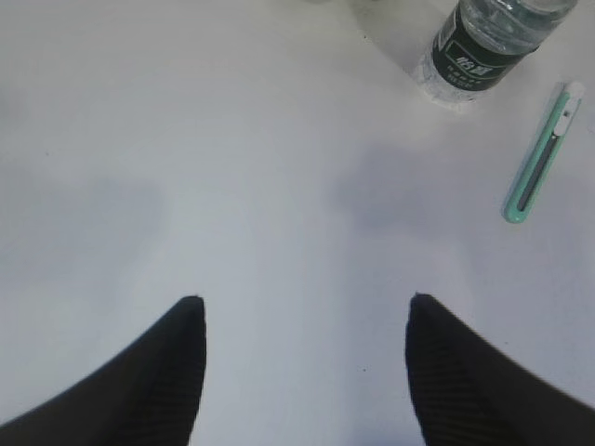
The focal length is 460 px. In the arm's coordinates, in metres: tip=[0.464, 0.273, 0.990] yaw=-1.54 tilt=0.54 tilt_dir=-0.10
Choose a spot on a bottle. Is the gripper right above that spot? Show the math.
Bottle: at (483, 47)
Going straight down, the gripper lands at: (279, 301)
Error right in the image ≈ 0.125 m
Error up in the image ≈ 0.161 m
Image right, in the arm's axes = (cos(yaw), sin(yaw)) = (cos(-1.54), sin(-1.54)) = (0.031, -1.000)
Image up, in the arm's axes = (-sin(yaw), cos(yaw)) = (1.000, 0.031)
Move = error right × image right + error up × image up = 0.125 × (0.031, -1.000) + 0.161 × (1.000, 0.031) = (0.165, -0.120) m
Target = tip + move = (0.464, 0.273) + (0.165, -0.120) = (0.629, 0.153) m
Length of the move = √(0.165² + (-0.120)²) = 0.204 m
Lined up (within 0.02 m)? 0.204 ≥ 0.02, so no
